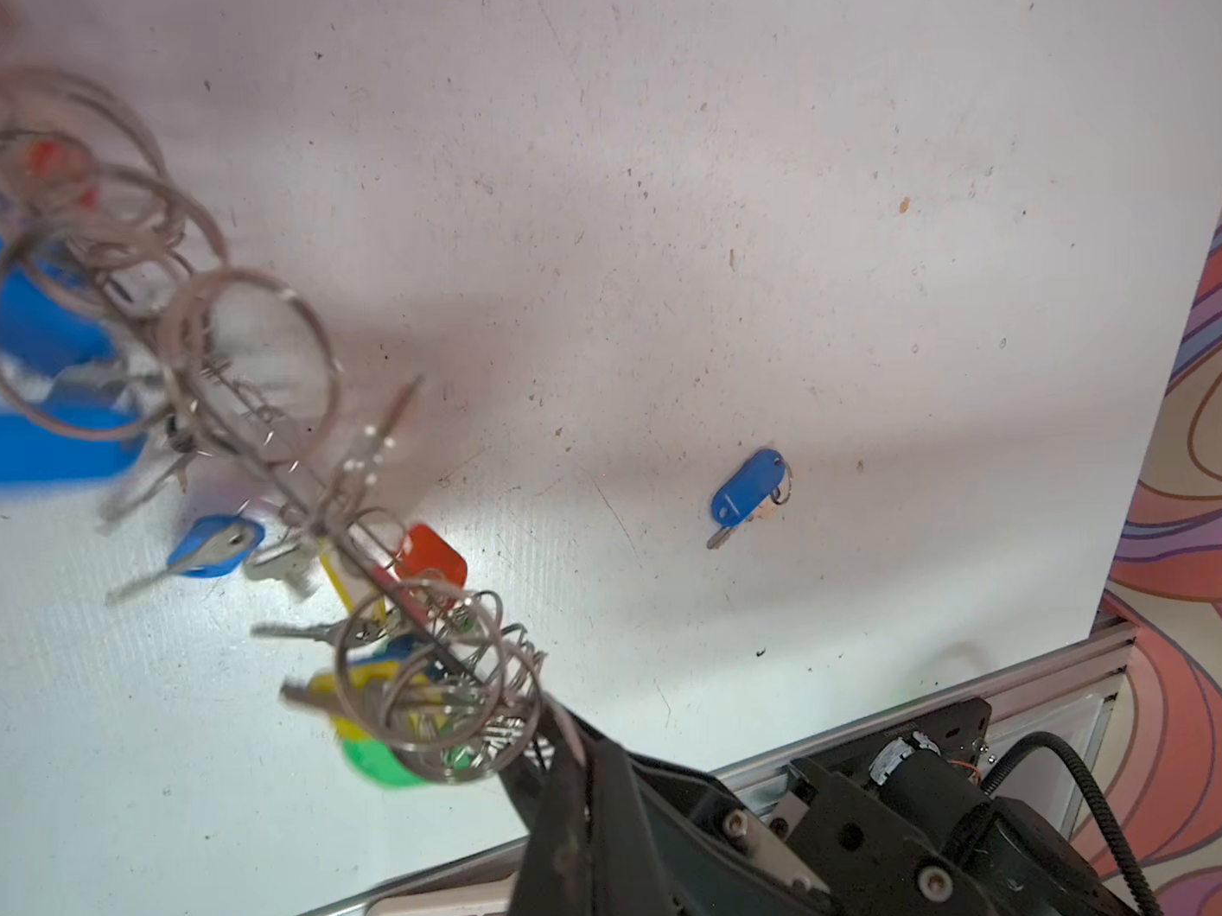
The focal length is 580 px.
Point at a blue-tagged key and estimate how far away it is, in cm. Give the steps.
Position in the image: (760, 476)
Opposite edges: (712, 516), (787, 465)
Size in pixels = √((787 - 712)² + (516 - 465)²) = 91 px
Physical size ≈ 4.9 cm
Depth = focal length × physical size / size in pixels = 580 × 4.9 / 91 = 31.2 cm
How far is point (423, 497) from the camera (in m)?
0.250
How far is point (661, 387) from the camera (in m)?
0.281
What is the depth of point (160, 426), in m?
0.206
